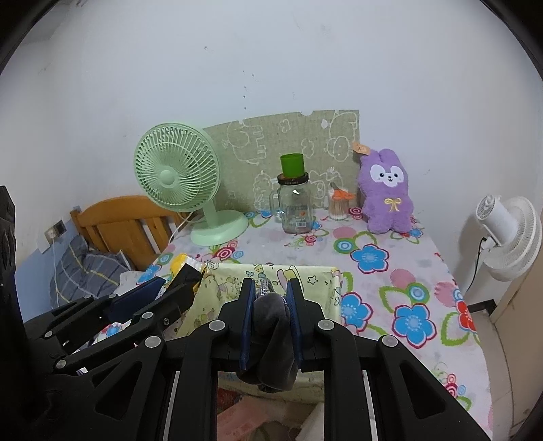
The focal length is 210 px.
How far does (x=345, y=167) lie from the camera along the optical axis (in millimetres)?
537

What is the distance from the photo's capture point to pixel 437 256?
0.346m

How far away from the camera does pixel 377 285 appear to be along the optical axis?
0.329 meters

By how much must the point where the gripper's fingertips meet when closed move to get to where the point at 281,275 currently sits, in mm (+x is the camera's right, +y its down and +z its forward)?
(15, 21, 146)

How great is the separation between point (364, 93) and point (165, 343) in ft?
1.980

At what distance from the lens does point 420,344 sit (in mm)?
212

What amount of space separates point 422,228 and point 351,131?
0.314 m

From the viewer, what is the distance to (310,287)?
0.893ft

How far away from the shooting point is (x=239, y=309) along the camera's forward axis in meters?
0.091

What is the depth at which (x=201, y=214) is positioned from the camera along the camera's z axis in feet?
2.291

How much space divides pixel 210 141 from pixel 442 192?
2.224ft

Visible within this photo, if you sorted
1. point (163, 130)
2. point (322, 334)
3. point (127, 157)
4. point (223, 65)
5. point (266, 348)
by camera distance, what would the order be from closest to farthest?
point (322, 334) → point (266, 348) → point (163, 130) → point (223, 65) → point (127, 157)

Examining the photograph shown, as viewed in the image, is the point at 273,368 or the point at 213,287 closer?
the point at 273,368

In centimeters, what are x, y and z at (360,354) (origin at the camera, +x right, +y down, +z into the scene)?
(3.4, 4.6, 6.4)

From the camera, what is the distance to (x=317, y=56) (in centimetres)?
38.2

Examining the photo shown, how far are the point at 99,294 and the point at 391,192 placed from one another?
1116 millimetres

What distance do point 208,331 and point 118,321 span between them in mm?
92

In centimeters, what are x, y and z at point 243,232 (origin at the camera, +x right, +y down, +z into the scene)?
(-7.1, -0.1, 56.2)

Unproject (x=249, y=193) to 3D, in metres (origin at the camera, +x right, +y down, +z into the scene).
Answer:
(-0.063, -0.119, 0.639)

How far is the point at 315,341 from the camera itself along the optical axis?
2.89 inches

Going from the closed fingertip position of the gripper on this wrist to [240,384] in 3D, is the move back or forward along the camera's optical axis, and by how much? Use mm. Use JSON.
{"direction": "forward", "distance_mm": 45}

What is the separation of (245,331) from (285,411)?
0.650ft

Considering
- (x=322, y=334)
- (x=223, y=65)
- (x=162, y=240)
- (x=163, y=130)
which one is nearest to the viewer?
(x=322, y=334)

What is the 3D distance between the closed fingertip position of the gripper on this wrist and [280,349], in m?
0.043

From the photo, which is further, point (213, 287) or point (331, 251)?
point (331, 251)

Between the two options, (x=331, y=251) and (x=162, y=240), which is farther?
(x=162, y=240)

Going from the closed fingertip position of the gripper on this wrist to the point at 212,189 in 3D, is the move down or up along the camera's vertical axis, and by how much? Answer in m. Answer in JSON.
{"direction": "up", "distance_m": 0.130}
